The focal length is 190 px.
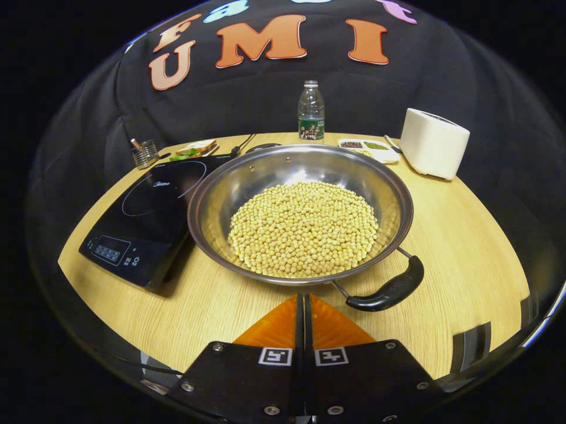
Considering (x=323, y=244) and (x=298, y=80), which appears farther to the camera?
(x=298, y=80)

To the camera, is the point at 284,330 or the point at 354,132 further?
the point at 354,132

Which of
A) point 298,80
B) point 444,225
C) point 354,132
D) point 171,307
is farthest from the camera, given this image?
point 354,132

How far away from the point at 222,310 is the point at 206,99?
2.634ft

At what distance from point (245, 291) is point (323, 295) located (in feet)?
0.264

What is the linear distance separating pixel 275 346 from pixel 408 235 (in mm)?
230

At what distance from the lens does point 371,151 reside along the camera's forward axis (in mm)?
423

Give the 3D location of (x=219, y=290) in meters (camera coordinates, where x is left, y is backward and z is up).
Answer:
(0.071, -0.180, -0.095)

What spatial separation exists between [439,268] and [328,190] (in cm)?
20.7

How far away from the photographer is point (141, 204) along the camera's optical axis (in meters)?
0.265

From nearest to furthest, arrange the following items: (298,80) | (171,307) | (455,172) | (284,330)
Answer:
1. (284,330)
2. (171,307)
3. (455,172)
4. (298,80)

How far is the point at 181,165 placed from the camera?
1.196 ft

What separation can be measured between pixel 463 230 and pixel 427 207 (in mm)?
84

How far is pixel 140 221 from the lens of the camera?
227mm

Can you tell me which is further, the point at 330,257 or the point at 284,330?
the point at 330,257

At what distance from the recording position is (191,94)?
567 mm

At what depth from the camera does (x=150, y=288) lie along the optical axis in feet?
0.484

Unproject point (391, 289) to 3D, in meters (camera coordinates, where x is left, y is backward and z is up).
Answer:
(-0.070, -0.100, -0.058)

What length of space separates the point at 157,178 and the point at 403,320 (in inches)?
19.04

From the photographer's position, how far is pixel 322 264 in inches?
7.45

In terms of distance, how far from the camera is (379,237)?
195 mm

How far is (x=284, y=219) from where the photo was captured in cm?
24.9

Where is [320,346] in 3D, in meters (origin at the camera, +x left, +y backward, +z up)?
(-0.017, -0.071, -0.078)
